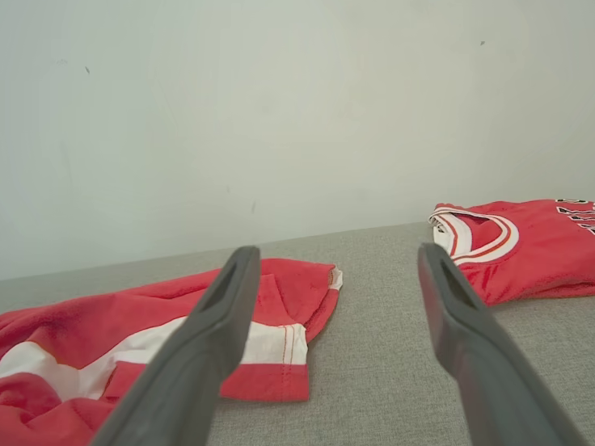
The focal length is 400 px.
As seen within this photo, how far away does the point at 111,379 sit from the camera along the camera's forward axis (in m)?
0.280

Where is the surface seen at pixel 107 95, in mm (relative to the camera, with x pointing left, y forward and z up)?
(280, 642, 190)

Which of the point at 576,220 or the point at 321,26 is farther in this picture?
the point at 321,26

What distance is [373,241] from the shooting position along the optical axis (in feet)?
1.529

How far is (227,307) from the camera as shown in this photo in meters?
0.089

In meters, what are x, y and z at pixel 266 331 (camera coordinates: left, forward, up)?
(0.021, 0.269, -0.073)

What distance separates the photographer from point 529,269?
1.008 feet

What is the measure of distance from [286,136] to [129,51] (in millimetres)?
250

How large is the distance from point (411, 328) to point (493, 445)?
25.5cm

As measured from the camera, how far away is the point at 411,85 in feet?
1.927

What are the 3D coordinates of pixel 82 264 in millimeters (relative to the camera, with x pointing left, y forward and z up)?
(374, 745, -74)

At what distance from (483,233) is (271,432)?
0.267 m

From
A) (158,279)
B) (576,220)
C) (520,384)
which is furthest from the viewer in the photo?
(158,279)

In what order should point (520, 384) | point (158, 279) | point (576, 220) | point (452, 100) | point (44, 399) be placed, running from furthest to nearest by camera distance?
point (452, 100), point (158, 279), point (576, 220), point (44, 399), point (520, 384)

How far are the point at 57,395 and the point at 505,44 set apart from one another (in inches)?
25.81

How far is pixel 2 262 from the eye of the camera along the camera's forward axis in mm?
759

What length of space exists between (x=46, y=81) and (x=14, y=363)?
51.7 centimetres

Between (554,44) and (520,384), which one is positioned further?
(554,44)

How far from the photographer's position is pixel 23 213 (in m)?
0.722

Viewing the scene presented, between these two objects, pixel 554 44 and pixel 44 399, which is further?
pixel 554 44

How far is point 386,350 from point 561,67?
0.537 meters

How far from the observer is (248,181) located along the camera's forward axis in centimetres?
66.4

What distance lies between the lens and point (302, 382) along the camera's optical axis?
258 millimetres
